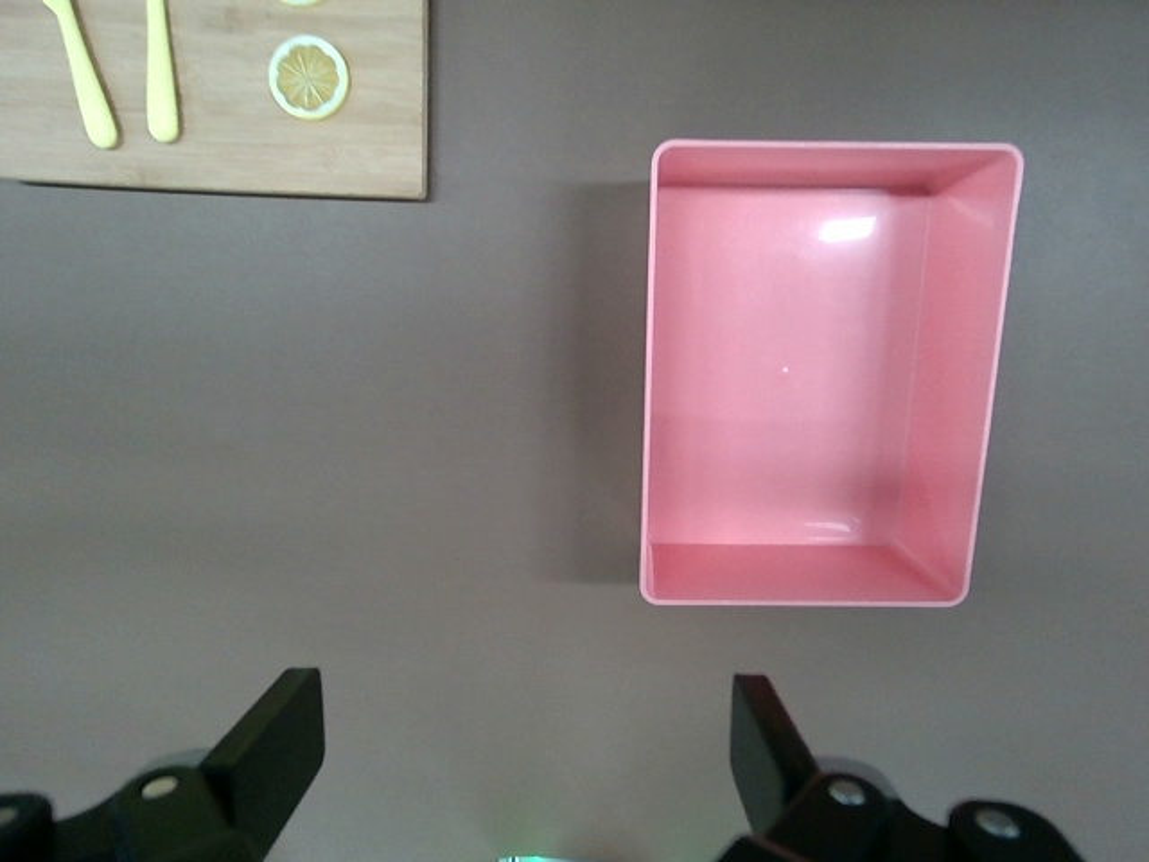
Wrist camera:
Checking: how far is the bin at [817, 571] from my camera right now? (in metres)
Estimated at 0.550 metres.
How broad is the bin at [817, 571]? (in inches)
Around 9.9 inches across.
